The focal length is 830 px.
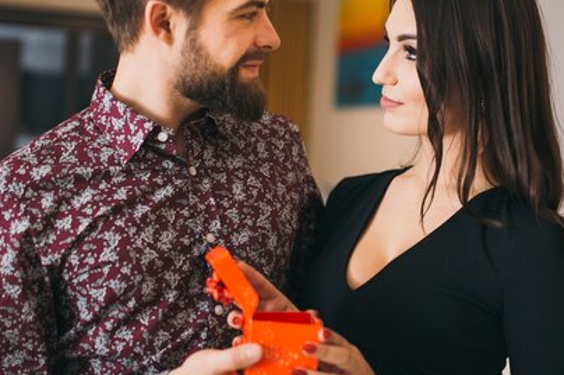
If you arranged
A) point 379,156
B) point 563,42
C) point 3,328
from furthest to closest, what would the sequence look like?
point 379,156, point 563,42, point 3,328

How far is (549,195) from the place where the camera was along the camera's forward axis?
1210 millimetres

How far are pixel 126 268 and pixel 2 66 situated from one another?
17.8 ft

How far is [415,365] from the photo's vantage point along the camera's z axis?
122 cm

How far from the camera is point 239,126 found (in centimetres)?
144

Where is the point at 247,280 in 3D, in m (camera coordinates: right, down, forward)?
(-0.04, 0.12, 1.05)

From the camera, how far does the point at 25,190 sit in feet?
3.89

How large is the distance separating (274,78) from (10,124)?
2.03 meters

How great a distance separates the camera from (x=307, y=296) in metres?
1.38

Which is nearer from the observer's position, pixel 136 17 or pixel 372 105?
pixel 136 17

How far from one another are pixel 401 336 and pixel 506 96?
1.26 feet

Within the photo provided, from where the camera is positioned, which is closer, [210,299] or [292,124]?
[210,299]

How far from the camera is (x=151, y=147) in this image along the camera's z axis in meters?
1.29

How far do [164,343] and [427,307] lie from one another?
389 millimetres

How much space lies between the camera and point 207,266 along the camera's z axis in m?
1.28

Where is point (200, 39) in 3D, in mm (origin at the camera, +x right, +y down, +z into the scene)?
(-129, -234, 1313)

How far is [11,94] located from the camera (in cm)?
623

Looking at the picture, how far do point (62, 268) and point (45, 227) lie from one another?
0.06 meters

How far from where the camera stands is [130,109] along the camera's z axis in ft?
4.18

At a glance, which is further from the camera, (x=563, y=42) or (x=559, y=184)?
(x=563, y=42)

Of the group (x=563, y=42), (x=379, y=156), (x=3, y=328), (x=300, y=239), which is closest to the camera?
(x=3, y=328)

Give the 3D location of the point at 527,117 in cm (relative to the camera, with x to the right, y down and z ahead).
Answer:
(36, -10, 120)

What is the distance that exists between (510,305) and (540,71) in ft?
1.16
